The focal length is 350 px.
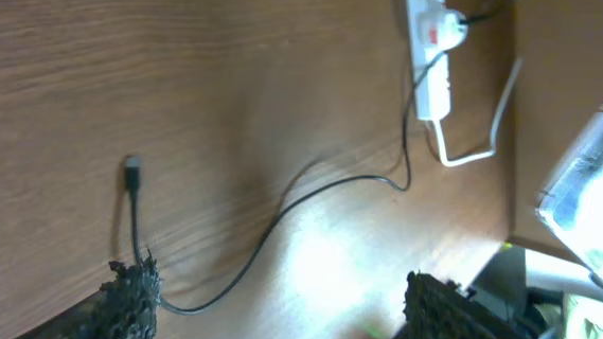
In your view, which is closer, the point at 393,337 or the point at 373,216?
the point at 373,216

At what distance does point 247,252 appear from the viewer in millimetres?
352

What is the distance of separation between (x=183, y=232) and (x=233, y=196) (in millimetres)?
58

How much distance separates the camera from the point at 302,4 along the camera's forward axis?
367 mm

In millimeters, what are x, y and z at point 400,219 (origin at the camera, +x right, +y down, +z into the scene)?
(152, 78, 539)

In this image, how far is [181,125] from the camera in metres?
0.293

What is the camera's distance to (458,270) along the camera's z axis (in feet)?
2.313

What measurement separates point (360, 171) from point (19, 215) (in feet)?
1.179

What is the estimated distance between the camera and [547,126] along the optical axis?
0.777 m

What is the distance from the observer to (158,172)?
284 millimetres

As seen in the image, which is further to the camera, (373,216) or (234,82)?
(373,216)

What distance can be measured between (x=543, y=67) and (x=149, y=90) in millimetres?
810

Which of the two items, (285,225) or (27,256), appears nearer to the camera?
(27,256)

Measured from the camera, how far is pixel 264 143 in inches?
13.88

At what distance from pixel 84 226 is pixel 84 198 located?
0.021 meters

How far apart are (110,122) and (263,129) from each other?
0.466ft

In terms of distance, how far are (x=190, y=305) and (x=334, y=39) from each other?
0.325 metres

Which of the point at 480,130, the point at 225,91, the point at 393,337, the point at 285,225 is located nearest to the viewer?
the point at 225,91

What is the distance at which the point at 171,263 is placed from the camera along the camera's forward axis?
0.298 m

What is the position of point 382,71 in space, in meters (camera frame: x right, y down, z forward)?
(0.109, -0.133, 0.469)

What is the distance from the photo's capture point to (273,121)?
0.357 meters

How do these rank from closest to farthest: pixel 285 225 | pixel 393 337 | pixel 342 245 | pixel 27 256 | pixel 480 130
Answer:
pixel 27 256 < pixel 285 225 < pixel 342 245 < pixel 393 337 < pixel 480 130

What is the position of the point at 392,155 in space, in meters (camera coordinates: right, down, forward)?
(0.132, -0.021, 0.505)
